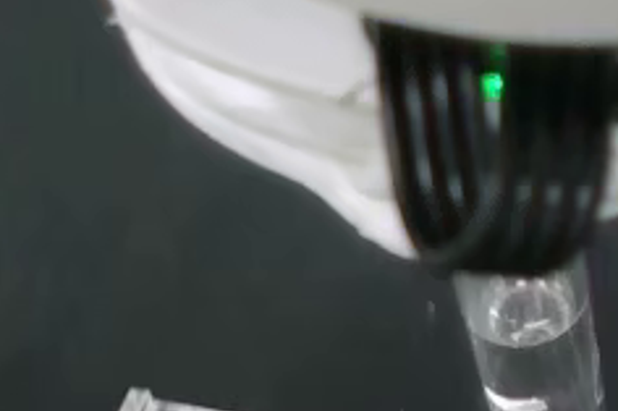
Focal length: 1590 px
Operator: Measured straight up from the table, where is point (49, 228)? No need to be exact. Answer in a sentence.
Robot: Its height is 0mm.
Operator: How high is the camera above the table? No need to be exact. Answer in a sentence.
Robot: The camera is at 313mm.
